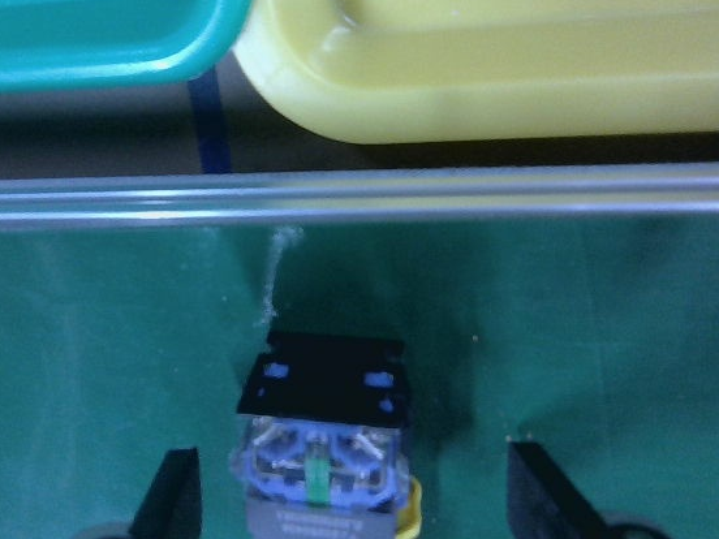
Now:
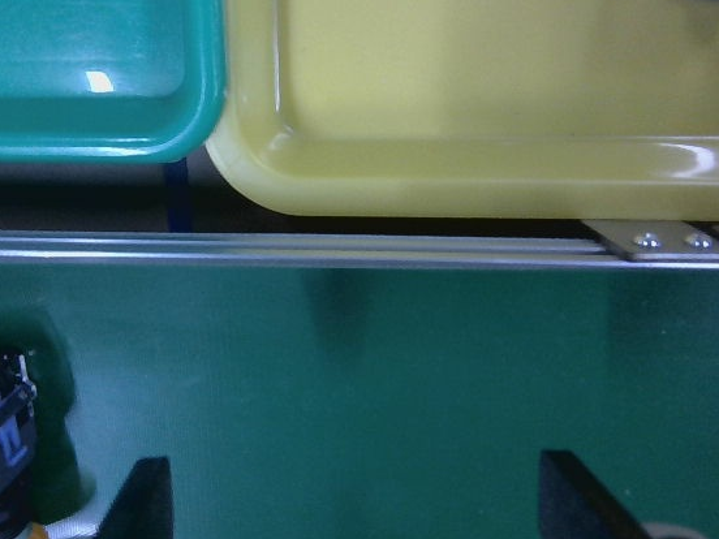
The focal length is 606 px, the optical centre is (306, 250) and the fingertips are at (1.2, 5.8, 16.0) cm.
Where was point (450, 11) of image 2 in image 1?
out of view
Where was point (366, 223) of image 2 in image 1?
[460, 149]
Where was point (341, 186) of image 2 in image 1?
[426, 98]
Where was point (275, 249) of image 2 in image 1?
[330, 197]
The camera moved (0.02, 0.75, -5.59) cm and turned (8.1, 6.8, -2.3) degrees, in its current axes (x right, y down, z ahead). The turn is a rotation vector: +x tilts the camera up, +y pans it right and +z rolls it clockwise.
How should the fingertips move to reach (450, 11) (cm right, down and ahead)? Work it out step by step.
Match in image 1: out of view, so can't triangulate
Depth ≈ 21.5 cm
Right of the camera = (x - centre x) · depth / focal length = (450 - 306) · 21.5 / 606 = 5.1 cm
Down from the camera = (y - centre y) · depth / focal length = (11 - 250) · 21.5 / 606 = -8.5 cm
From the fingertips = (right, down, depth) - fingertips = (5.1, -8.5, 21.5) - (1.2, 5.8, 16.0) = (3.9, -14.3, 5.5) cm
If I closed now, would that point be between the fingertips? no
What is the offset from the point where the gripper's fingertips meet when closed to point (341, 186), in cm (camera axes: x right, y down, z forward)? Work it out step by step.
Match in image 1: (426, 98)
Lens distortion: small
Without the rotation = (426, 98) rotated by (-8.1, -6.8, 2.3) degrees = (355, 192)
Parallax in x = 355 - 341 = 14 px
Pixels from centre = 355 - 306 = 49 px
Depth = (focal length · move right - pixels from centre · move ahead) / parallax = (606 · 0.02 - 49 · (-5.59)) / 14 = (12.12 - (-273.91)) / 14 = 286.03 / 14 = 20.4 cm
Right of the camera = (x - centre x) · depth / focal length = (341 - 306) · 20.4 / 606 = 1.2 cm
Down from the camera = (y - centre y) · depth / focal length = (186 - 250) · 20.4 / 606 = -2.2 cm
From the fingertips = (right, down, depth) - fingertips = (1.2, -2.2, 20.4) - (1.2, 5.8, 16.0) = (0.0, -8.0, 4.4) cm
If I closed now, would that point be between the fingertips? no
